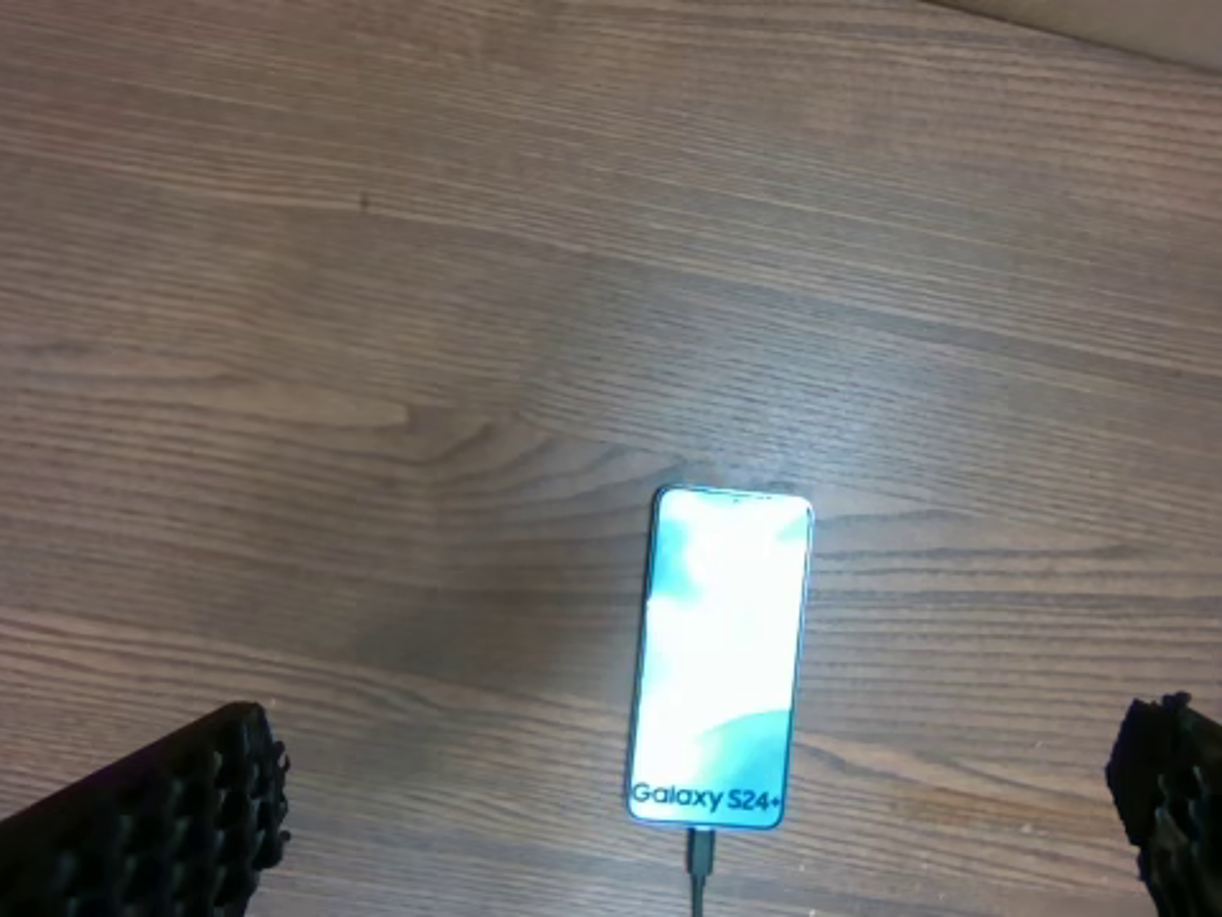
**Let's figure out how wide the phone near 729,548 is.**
0.074 metres

